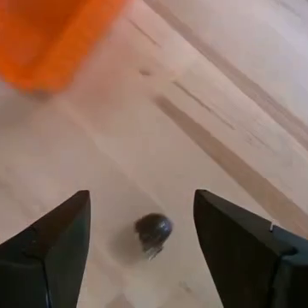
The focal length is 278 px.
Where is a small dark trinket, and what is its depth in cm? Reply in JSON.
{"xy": [153, 230], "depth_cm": 16.4}
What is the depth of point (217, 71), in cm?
17.1
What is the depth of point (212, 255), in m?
0.090
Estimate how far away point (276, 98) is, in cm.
16.7
